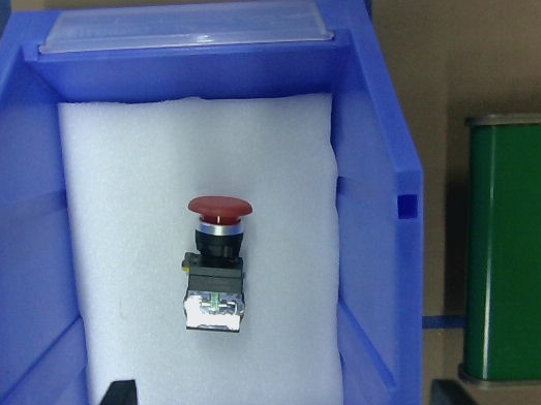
**Question:** What's the as-the-crow-flies distance from the point at <490, 81> to the red-capped button located at <216, 267>?
**Answer:** 22.6 cm

**Question:** Checking: how far is the point at <278, 126> from my camera right now?
**Answer:** 30.1 cm

**Question:** Need depth of the red-capped button located at <216, 267> from the camera.
**Answer:** 28.2 cm

**Question:** How far from the camera would you say the point at <490, 81> is?
**Answer:** 33.7 cm

**Question:** Could you estimate how far the point at <216, 289> is from the camera?
**Answer:** 28.2 cm

